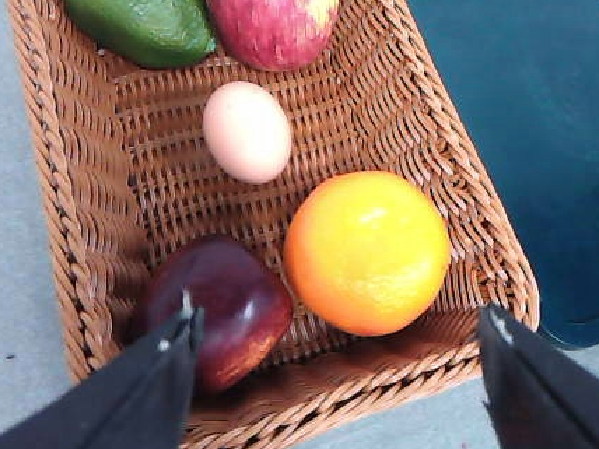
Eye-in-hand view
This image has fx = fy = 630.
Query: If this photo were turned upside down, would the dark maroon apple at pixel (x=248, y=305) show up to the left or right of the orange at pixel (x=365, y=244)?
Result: right
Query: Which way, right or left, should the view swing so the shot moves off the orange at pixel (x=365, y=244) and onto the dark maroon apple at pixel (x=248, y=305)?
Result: left
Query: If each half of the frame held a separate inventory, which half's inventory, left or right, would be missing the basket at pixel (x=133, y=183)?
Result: right
